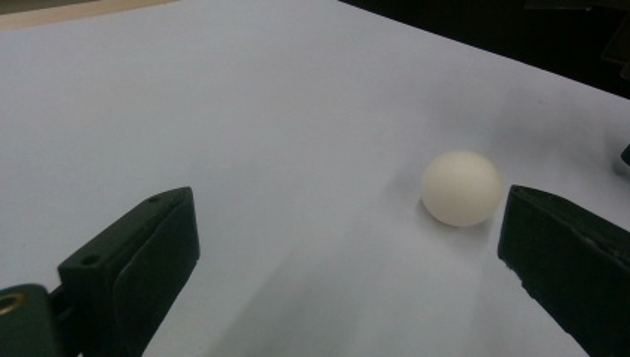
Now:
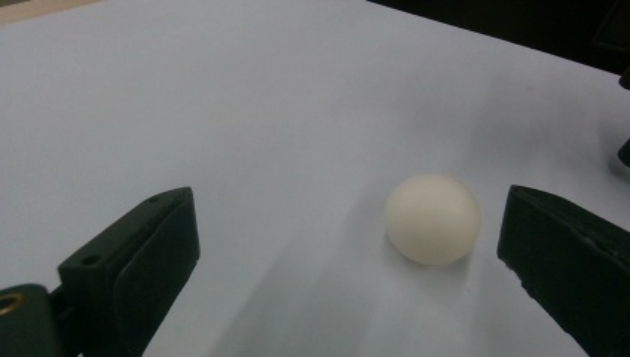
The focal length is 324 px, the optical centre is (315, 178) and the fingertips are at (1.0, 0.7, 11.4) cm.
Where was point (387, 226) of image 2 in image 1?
[421, 194]
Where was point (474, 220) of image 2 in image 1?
[498, 188]
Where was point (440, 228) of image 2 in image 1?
[470, 191]
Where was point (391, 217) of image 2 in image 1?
[426, 185]
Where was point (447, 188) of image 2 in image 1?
[476, 160]
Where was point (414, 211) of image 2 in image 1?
[448, 177]
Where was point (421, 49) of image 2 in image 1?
[441, 63]
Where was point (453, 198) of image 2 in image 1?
[481, 169]
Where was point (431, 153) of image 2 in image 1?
[454, 146]
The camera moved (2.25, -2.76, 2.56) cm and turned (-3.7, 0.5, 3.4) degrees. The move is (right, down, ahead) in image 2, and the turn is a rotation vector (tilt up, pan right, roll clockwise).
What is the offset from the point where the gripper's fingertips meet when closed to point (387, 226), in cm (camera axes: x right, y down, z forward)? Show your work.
Same point in image 1: (421, 194)
Lens distortion: small
With the camera's turn undone = (421, 194) rotated by (3.7, -0.5, -3.4) degrees = (418, 167)
Parallax in y = 167 - 226 = -59 px
Pixels from centre = 167 - 178 = -11 px
Depth = (focal length × move down - pixels from centre × move ahead) / parallax = (324 × (-2.76) - (-11) × 2.56) / (-59) = (-894.24 - (-28.16)) / (-59) = -866.08 / (-59) = 14.7 cm
Right of the camera = (x - centre x) × depth / focal length = (387 - 315) × 14.7 / 324 = 3.3 cm
Down from the camera = (y - centre y) × depth / focal length = (226 - 178) × 14.7 / 324 = 2.2 cm
From the fingertips = (right, down, depth) - fingertips = (3.3, 2.2, 14.7) - (1.0, 0.7, 11.4) = (2.3, 1.5, 3.3) cm
Between the fingers? no
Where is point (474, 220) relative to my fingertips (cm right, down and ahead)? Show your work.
Same point in image 1: (498, 188)
Lens distortion: small
With the camera's turn undone = (498, 188) rotated by (3.7, -0.5, -3.4) degrees = (494, 156)
Parallax in y = 156 - 220 = -64 px
Pixels from centre = 156 - 178 = -22 px
Depth = (focal length × move down - pixels from centre × move ahead) / parallax = (324 × (-2.76) - (-22) × 2.56) / (-64) = (-894.24 - (-56.32)) / (-64) = -837.92 / (-64) = 13.1 cm
Right of the camera = (x - centre x) × depth / focal length = (474 - 315) × 13.1 / 324 = 6.4 cm
Down from the camera = (y - centre y) × depth / focal length = (220 - 178) × 13.1 / 324 = 1.7 cm
From the fingertips = (right, down, depth) - fingertips = (6.4, 1.7, 13.1) - (1.0, 0.7, 11.4) = (5.4, 1.0, 1.7) cm
Between the fingers? no
